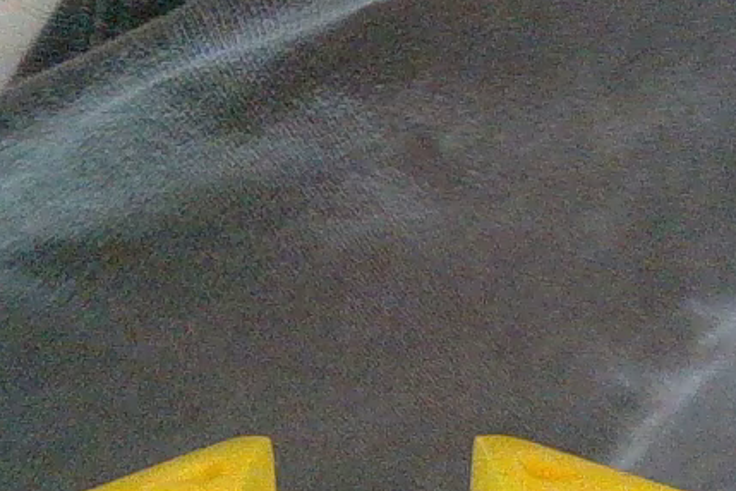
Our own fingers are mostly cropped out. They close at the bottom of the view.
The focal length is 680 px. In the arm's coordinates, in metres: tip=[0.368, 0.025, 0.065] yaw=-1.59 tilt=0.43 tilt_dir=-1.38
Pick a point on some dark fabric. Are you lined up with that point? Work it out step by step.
Dark fabric: pixel (428, 146)
Spot straight below the gripper: (278, 323)
Gap right in the image ~ 0.030 m
Gap up in the image ~ 0.033 m
Image right, in the arm's axes = (cos(yaw), sin(yaw)) = (cos(-1.59), sin(-1.59)) = (-0.019, -1.000)
Image up, in the arm's axes = (-sin(yaw), cos(yaw)) = (1.000, -0.019)
Move = gap right * image right + gap up * image up = 0.030 * (-0.019, -1.000) + 0.033 * (1.000, -0.019) = (0.032, -0.031) m
Goal = tip + move = (0.368, 0.025) + (0.032, -0.031) = (0.400, -0.006) m
Distance to move = sqrt(0.032**2 + (-0.031)**2) = 0.045 m
Lined up (within 0.02 m)? 0.045 >= 0.02, so no
